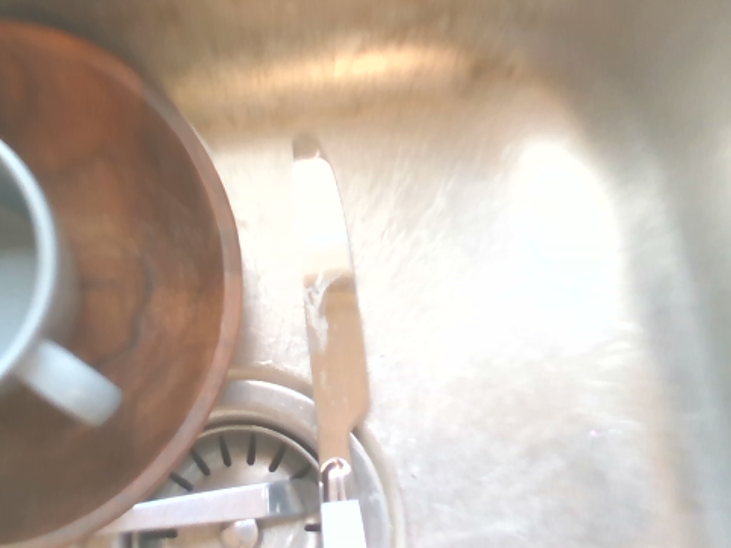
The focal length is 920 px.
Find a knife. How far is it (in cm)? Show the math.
Pixel: (336, 343)
Endpoints: (311, 358), (364, 354)
Span in the image = sqrt((364 - 311)**2 + (358 - 354)**2) = 53 px
Actual span ~ 2.0 cm
Depth = focal length * actual span / span in the image = 920 * 2.0 / 53 = 34.7 cm
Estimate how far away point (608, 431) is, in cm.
33.5
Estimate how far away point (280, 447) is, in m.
0.343
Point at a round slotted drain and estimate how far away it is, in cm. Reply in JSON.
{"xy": [234, 456], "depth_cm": 34.3}
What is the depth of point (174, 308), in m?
0.336
